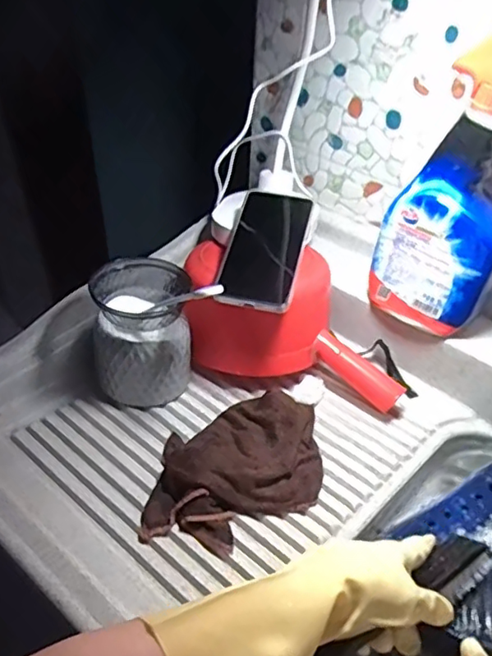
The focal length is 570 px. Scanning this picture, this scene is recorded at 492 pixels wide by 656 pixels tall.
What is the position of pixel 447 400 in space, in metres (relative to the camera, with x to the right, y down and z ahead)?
(0.228, 0.086, 0.661)

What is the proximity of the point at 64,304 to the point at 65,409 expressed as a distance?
117 mm

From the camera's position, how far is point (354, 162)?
2.354 ft

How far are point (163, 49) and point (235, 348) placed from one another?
3.451ft

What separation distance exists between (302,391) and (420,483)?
6.41 inches

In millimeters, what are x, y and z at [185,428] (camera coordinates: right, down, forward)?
(-66, 109, 601)

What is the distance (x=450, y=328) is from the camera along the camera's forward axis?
0.63 metres

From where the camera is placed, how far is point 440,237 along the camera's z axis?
0.58 m

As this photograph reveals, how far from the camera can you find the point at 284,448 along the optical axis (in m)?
0.55

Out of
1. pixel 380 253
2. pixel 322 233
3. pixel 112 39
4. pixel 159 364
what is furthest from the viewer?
pixel 112 39

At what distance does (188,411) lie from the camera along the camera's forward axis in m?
0.62

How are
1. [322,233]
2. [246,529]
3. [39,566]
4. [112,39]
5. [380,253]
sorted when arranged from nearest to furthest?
[39,566] < [246,529] < [380,253] < [322,233] < [112,39]

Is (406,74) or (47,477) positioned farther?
(406,74)

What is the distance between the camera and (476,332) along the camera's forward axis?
64.7 centimetres

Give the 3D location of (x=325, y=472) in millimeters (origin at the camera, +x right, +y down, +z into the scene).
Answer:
(79, 145, 557)

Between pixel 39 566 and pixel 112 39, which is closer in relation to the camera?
pixel 39 566

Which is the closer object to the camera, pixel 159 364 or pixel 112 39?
pixel 159 364

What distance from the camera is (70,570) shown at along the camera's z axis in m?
0.42

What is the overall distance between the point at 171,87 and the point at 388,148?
1.01 m

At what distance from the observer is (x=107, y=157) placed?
4.964 feet

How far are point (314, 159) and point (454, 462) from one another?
399 mm

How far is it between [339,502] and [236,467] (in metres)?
0.11

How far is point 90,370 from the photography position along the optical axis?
61.0 centimetres
